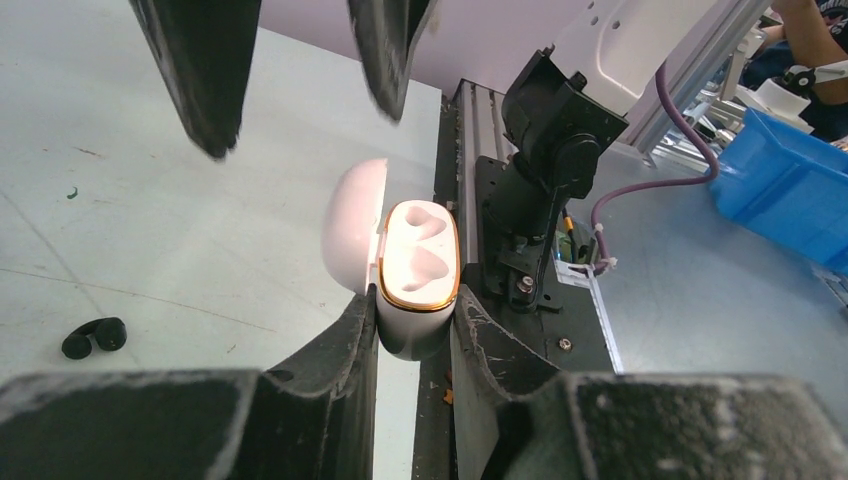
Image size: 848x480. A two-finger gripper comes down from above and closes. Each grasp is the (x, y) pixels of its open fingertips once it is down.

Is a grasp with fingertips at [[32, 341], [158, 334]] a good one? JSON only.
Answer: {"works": true}

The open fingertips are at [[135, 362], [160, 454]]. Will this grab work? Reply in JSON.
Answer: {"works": false, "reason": "misses"}

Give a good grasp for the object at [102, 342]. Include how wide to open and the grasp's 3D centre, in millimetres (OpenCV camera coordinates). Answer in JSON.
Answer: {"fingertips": [[93, 308], [100, 375]], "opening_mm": 43, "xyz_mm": [-174, 52, 224]}

